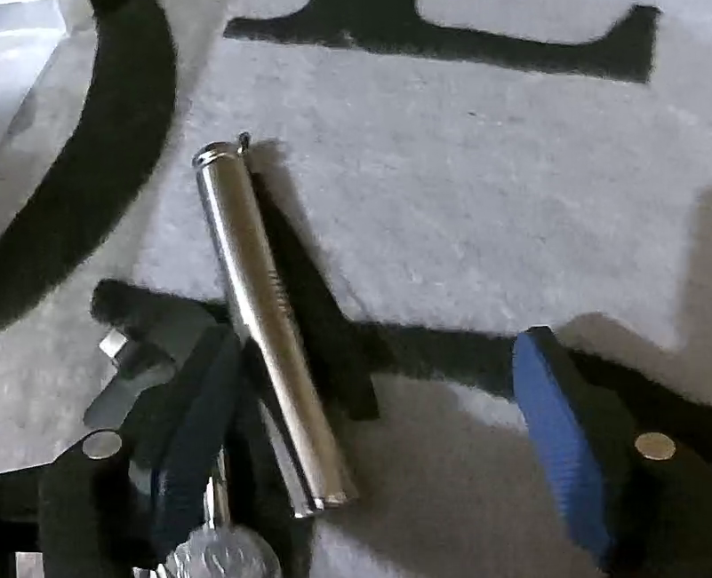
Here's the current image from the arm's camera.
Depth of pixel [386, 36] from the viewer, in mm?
183 mm

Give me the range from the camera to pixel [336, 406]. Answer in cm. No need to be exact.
13 cm

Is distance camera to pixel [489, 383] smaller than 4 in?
nope

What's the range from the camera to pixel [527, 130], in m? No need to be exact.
0.16 m

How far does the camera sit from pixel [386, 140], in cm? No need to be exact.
16 cm

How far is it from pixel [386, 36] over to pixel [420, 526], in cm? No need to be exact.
16 cm

